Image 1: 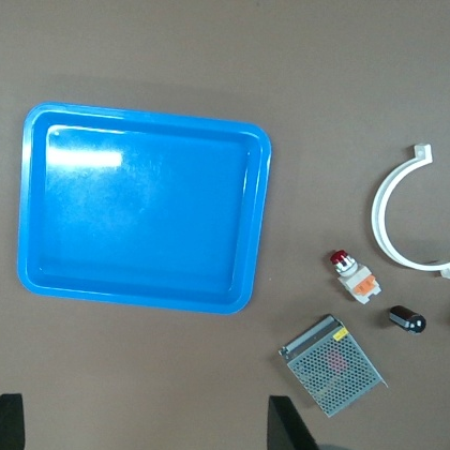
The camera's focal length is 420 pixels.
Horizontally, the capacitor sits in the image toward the right.
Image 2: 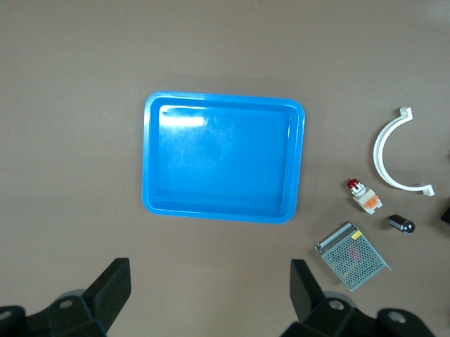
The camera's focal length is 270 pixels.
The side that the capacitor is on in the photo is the right.
